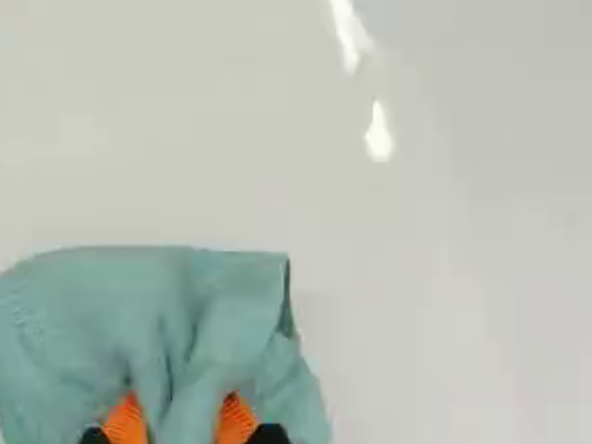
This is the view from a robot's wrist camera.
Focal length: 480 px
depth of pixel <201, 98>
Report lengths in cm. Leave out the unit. 34
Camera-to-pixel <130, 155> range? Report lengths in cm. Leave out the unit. 31
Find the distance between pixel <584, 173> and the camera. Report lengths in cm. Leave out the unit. 35
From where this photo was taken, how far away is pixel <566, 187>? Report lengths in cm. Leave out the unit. 34
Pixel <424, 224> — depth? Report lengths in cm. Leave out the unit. 32
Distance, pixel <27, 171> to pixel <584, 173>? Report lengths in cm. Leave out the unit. 34
